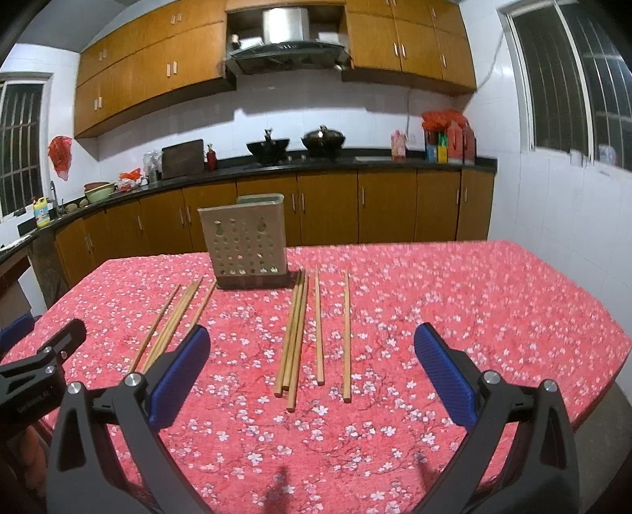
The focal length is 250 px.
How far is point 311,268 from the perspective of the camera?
469 millimetres

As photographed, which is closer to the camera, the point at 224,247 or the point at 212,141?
the point at 224,247

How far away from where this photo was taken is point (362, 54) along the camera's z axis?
1.299m

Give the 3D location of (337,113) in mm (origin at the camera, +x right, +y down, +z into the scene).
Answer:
(183, -1187, 1792)

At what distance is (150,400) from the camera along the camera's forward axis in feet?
0.182

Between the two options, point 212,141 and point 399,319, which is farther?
point 212,141

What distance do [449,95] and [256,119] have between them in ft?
5.984

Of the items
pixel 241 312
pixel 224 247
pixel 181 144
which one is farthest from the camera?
pixel 181 144

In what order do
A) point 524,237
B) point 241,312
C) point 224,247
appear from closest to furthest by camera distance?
point 241,312, point 224,247, point 524,237

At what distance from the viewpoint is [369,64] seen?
1.335 meters

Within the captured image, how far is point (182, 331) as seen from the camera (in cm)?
30.1

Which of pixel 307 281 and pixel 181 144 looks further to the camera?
pixel 181 144

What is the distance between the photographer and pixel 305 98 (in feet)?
5.650

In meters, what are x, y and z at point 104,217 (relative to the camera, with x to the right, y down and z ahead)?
(-1.625, -0.308, 1.351)

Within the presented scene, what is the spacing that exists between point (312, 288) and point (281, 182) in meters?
1.177

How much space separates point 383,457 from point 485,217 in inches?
80.70

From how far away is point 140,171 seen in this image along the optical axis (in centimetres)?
178.7

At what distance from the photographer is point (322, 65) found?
1.557m

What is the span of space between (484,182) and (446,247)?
150.5 centimetres

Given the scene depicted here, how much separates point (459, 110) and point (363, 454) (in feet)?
8.445

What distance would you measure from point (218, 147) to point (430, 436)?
86.08 inches

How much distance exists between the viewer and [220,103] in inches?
65.60

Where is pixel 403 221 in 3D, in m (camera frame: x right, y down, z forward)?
(0.599, -0.247, 1.608)
